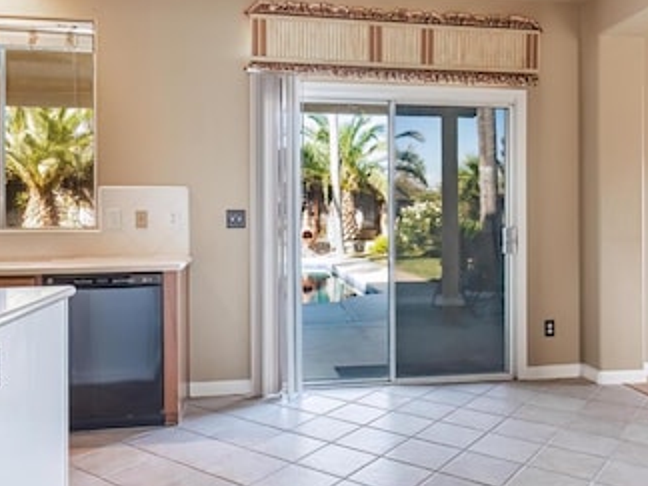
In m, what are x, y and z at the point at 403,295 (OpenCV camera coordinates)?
(0.58, 0.37, 4.11)

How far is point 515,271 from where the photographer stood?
4142mm

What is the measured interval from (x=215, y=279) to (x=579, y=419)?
2.45 m

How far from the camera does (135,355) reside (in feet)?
10.7

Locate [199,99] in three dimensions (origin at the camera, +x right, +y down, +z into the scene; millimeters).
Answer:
(-843, -979, 3741)

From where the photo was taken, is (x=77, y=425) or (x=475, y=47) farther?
(x=475, y=47)

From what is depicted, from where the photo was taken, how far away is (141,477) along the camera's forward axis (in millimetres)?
2703

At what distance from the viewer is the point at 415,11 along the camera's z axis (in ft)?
12.7

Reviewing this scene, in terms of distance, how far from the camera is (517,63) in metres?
3.99

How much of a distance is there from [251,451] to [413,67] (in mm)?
2664

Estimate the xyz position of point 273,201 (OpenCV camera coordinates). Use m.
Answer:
(-0.34, -0.29, 3.73)

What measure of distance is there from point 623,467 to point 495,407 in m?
0.93

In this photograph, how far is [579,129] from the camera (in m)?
4.16

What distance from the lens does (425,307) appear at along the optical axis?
4168 mm

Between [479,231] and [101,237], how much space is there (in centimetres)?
267

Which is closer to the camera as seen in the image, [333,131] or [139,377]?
[139,377]

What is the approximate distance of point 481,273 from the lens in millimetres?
4208

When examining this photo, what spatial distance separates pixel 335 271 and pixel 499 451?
5.66ft

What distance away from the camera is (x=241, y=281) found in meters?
3.86

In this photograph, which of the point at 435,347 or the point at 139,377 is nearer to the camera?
the point at 139,377

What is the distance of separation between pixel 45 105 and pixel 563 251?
3.89 metres
